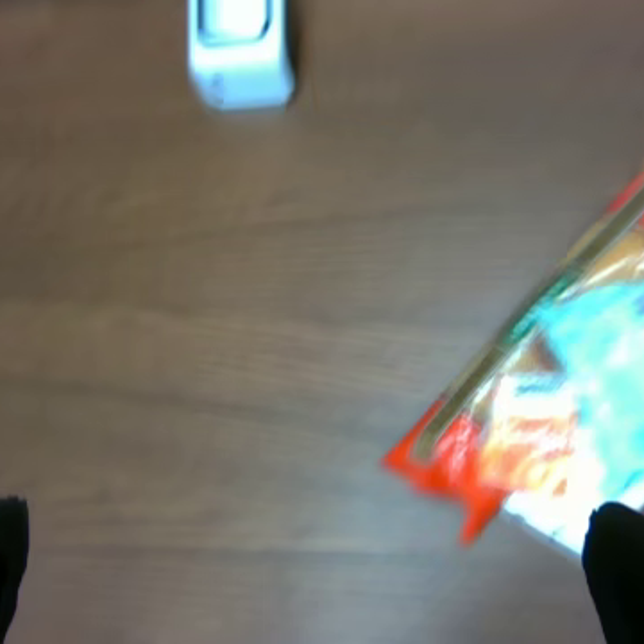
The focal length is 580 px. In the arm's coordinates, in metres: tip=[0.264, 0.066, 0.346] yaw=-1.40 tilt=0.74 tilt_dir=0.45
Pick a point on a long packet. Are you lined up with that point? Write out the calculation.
Long packet: pixel (464, 469)
Going straight down, the gripper lands at: (425, 495)
Gap right in the picture ≈ 0.028 m
Gap up in the picture ≈ 0.017 m
Picture right, in the arm's axes = (cos(yaw), sin(yaw)) = (cos(-1.40), sin(-1.40)) = (0.170, -0.985)
Picture up, in the arm's axes = (-sin(yaw), cos(yaw)) = (0.985, 0.170)
Move = gap right * picture right + gap up * picture up = 0.028 * (0.170, -0.985) + 0.017 * (0.985, 0.170) = (0.022, -0.025) m
Goal = tip + move = (0.264, 0.066) + (0.022, -0.025) = (0.286, 0.041) m
Distance to move = sqrt(0.022^2 + (-0.025)^2) = 0.033 m
Lined up (within 0.02 m)? 0.033 >= 0.02, so no
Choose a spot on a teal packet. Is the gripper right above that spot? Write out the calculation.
Teal packet: pixel (641, 387)
Going straight down, the gripper lands at: (425, 495)
Gap right in the picture ≈ 0.137 m
Gap up in the picture ≈ 0.065 m
Picture right, in the arm's axes = (cos(yaw), sin(yaw)) = (cos(-1.40), sin(-1.40)) = (0.170, -0.985)
Picture up, in the arm's axes = (-sin(yaw), cos(yaw)) = (0.985, 0.170)
Move = gap right * picture right + gap up * picture up = 0.137 * (0.170, -0.985) + 0.065 * (0.985, 0.170) = (0.087, -0.124) m
Goal = tip + move = (0.264, 0.066) + (0.087, -0.124) = (0.351, -0.058) m
Distance to move = sqrt(0.087^2 + (-0.124)^2) = 0.151 m
Lined up (within 0.02 m)? 0.151 >= 0.02, so no
